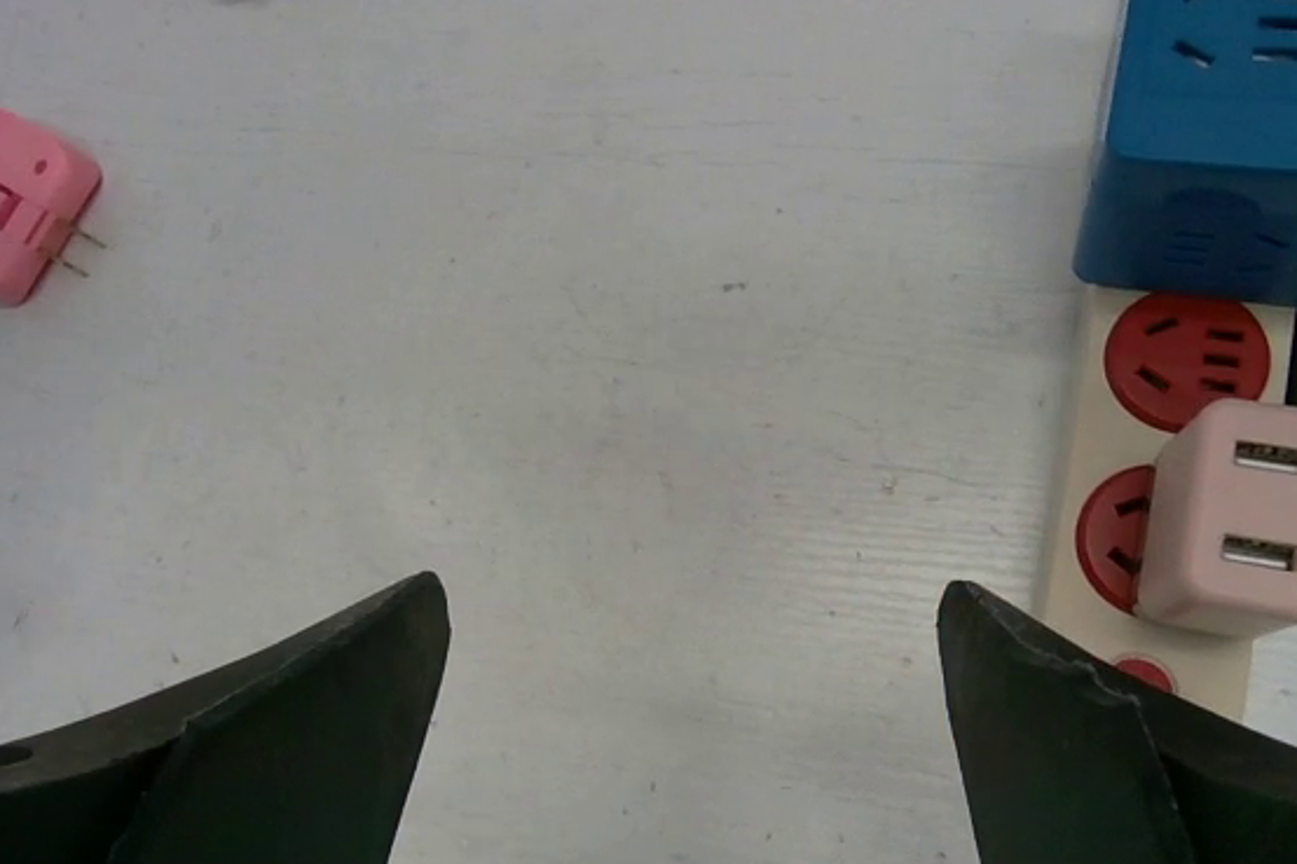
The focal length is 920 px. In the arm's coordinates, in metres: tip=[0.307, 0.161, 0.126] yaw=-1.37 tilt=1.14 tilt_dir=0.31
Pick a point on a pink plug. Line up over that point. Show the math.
Pink plug: pixel (38, 181)
Spot straight below the gripper: (799, 655)
Error right in the picture ≈ -0.273 m
Error up in the picture ≈ 0.171 m
Picture right, in the arm's axes = (cos(yaw), sin(yaw)) = (cos(-1.37), sin(-1.37)) = (0.199, -0.980)
Picture up, in the arm's axes = (-sin(yaw), cos(yaw)) = (0.980, 0.199)
Move = error right × picture right + error up × picture up = -0.273 × (0.199, -0.980) + 0.171 × (0.980, 0.199) = (0.113, 0.302) m
New position = tip + move = (0.307, 0.161) + (0.113, 0.302) = (0.420, 0.463) m
Length of the move = √(0.113² + 0.302²) = 0.322 m
Lined up before the move (within 0.02 m)? 0.322 ≥ 0.02, so no
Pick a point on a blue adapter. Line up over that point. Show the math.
Blue adapter: pixel (1286, 106)
Spot straight below the gripper: (799, 655)
Error right in the picture ≈ 0.105 m
Error up in the picture ≈ 0.090 m
Picture right, in the arm's axes = (cos(yaw), sin(yaw)) = (cos(-1.37), sin(-1.37)) = (0.199, -0.980)
Picture up, in the arm's axes = (-sin(yaw), cos(yaw)) = (0.980, 0.199)
Move = error right × picture right + error up × picture up = 0.105 × (0.199, -0.980) + 0.090 × (0.980, 0.199) = (0.109, -0.085) m
New position = tip + move = (0.307, 0.161) + (0.109, -0.085) = (0.416, 0.076) m
Length of the move = √(0.109² + (-0.085)²) = 0.138 m
Lined up before the move (within 0.02 m)? 0.138 ≥ 0.02, so no
